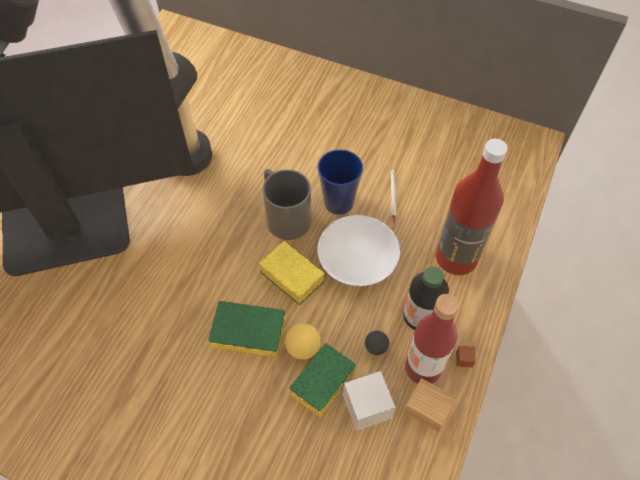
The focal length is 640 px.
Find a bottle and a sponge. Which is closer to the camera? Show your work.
Bottle: at (424, 295), depth ≈ 98.0 cm
Sponge: at (291, 272), depth ≈ 109.2 cm
Comparison: 98.0 < 109.2
Answer: bottle
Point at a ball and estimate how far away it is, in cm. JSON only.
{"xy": [377, 342], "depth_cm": 101.9}
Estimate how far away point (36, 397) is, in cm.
101.1
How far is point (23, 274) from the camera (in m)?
1.12
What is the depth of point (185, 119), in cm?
114.2
